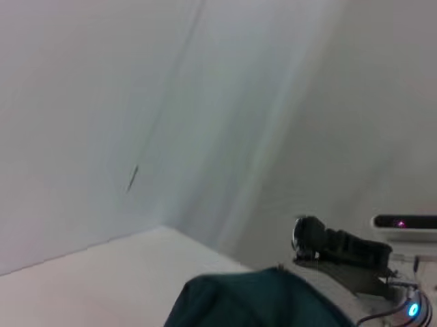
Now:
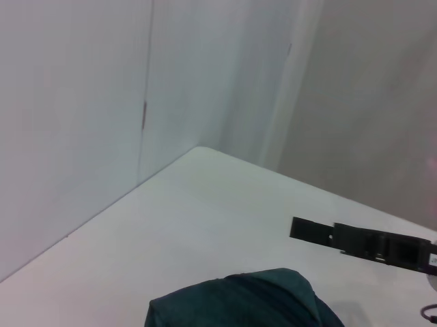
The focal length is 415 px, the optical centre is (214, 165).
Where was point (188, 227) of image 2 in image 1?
[151, 283]
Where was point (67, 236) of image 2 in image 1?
[44, 264]
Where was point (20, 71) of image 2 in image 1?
[73, 103]
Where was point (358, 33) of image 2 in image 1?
[305, 174]
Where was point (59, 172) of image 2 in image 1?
[63, 197]
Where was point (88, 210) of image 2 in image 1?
[68, 246]
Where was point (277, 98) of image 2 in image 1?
[233, 212]
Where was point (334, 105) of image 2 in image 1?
[279, 232]
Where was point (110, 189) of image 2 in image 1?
[90, 234]
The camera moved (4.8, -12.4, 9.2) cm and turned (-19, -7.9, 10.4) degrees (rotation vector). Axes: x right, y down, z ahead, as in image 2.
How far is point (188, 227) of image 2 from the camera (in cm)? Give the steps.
Match in image 1: (151, 283)
Lens distortion: small
Corrected for the turn = (151, 283) rotated by (19, 7.9, -10.4) degrees = (219, 146)
Shift in y = 146 - 227 = -81 px
Pixels from centre = 146 - 165 = -19 px
Depth = (focal length · move down - pixels from centre · move ahead) / shift = (415 · (-12.4) - (-19) · 9.2) / (-81) = (-5146 - (-174.8)) / (-81) = -4971.2 / (-81) = 61.4 cm
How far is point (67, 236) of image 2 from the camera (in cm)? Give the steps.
Match in image 1: (44, 264)
Lens distortion: small
Corrected for the turn = (44, 264) rotated by (19, 7.9, -10.4) degrees = (119, 146)
Shift in y = 146 - 236 = -90 px
Pixels from centre = 146 - 165 = -19 px
Depth = (focal length · move down - pixels from centre · move ahead) / shift = (415 · (-12.4) - (-19) · 9.2) / (-90) = (-5146 - (-174.8)) / (-90) = -4971.2 / (-90) = 55.2 cm
